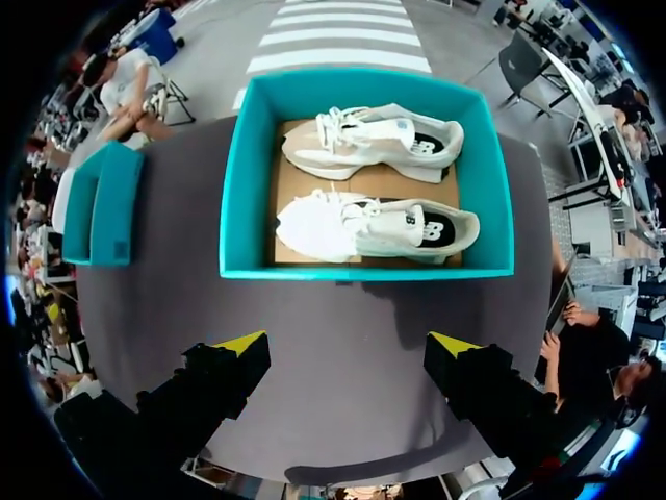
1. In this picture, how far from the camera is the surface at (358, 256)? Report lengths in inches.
I'd estimate 14 in.
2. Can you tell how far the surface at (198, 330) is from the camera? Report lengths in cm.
Around 36 cm.
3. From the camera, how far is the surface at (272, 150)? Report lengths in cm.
Close to 35 cm.
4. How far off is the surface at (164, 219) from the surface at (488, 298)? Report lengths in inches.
My estimate is 28 in.
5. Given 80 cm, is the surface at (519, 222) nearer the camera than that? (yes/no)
yes
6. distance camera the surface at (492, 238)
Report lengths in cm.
Looks like 27 cm.
